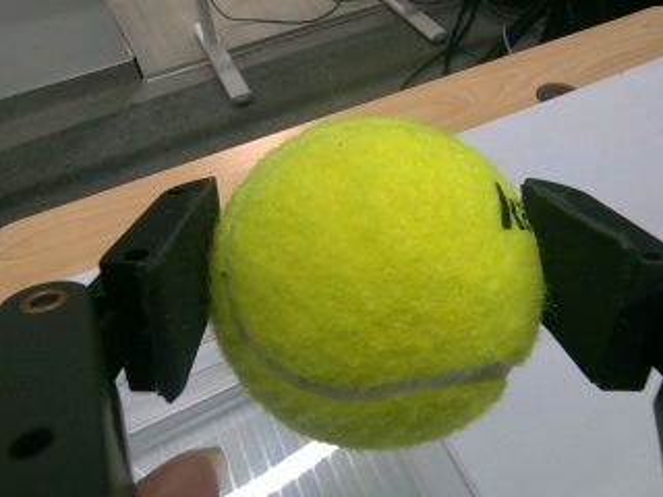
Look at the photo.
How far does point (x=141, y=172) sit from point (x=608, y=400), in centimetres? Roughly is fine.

about 134 cm

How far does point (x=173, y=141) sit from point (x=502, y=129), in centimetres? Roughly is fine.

about 123 cm

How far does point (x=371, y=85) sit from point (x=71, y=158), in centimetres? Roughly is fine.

about 100 cm

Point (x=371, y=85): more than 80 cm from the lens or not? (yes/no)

yes

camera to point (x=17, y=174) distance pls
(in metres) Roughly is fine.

about 1.35 m

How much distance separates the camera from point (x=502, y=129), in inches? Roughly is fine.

about 16 in

